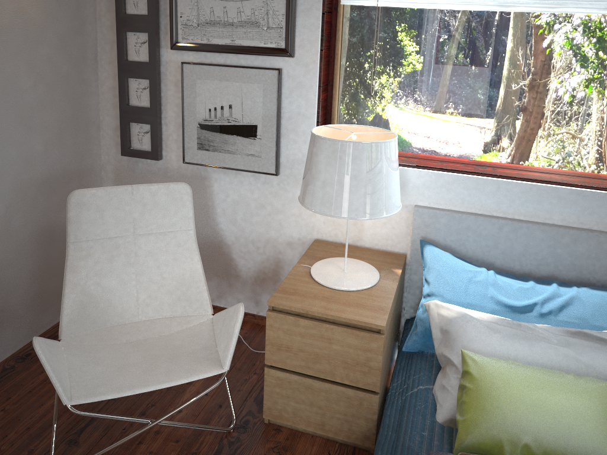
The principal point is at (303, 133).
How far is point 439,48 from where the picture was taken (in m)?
2.27

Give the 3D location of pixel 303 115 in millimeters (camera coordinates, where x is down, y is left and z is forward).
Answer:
(-82, -1, 2366)

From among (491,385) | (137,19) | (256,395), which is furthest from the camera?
(137,19)

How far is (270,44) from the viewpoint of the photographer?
2326 mm

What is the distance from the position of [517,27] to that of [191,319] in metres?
1.81

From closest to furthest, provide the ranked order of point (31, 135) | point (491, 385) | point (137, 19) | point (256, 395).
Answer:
point (491, 385)
point (256, 395)
point (31, 135)
point (137, 19)

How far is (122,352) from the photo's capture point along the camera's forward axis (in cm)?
192

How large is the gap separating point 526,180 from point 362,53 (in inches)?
35.1

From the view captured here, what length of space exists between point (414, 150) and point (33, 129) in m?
1.71

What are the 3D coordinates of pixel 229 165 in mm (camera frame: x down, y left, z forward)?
(154, 356, 2495)

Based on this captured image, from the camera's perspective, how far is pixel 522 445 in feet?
4.63

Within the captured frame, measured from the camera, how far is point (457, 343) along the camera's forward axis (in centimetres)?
176

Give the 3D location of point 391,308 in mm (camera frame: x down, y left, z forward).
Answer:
(641, -322, 1890)

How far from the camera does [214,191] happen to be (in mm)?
2581

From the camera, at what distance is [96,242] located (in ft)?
7.00

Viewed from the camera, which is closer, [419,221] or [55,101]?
[419,221]

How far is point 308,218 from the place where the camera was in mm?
2449

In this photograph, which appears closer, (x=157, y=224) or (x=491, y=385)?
(x=491, y=385)

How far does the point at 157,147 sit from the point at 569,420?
2002mm

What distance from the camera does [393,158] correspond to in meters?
1.90

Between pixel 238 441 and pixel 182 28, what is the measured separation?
1.75 metres

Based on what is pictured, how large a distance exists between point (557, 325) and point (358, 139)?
3.27ft
